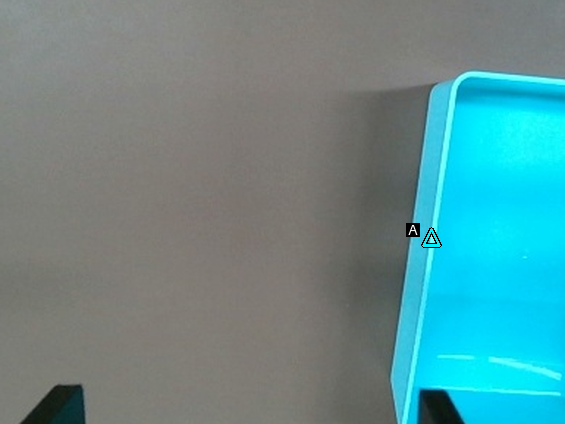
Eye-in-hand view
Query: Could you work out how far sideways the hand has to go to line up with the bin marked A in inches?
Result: 4.6 to the right
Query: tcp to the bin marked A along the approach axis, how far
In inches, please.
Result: 10.3
